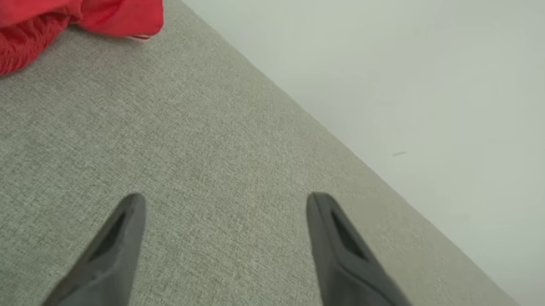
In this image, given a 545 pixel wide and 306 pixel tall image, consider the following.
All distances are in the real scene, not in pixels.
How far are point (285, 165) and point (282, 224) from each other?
64mm

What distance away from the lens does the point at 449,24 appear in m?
0.568

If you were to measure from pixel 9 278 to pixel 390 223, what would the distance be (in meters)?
0.332

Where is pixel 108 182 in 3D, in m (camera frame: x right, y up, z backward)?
(-0.079, -0.014, -0.188)

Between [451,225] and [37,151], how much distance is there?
2.309ft

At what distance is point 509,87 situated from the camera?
60.7cm

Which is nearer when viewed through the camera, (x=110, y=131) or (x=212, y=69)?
(x=110, y=131)

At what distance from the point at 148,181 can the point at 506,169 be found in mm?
628

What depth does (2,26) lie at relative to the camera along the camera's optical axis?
146mm

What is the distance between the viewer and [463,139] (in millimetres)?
649

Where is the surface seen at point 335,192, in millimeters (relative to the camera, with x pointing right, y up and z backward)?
(50, -32, -343)

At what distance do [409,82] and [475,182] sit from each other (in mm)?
208

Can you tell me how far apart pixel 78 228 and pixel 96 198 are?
18 millimetres

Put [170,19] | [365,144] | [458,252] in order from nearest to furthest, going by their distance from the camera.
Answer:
1. [170,19]
2. [458,252]
3. [365,144]

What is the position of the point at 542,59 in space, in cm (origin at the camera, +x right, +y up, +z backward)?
(35.6, 12.4, -58.5)

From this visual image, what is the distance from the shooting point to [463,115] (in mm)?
630

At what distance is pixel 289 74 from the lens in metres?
0.611

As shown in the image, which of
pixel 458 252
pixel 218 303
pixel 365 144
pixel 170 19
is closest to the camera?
pixel 218 303

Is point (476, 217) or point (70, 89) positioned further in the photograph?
point (476, 217)

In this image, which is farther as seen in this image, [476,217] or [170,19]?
[476,217]

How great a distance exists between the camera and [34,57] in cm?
18.8

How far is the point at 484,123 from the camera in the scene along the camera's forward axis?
63.5 cm

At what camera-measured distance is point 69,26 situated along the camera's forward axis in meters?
0.236
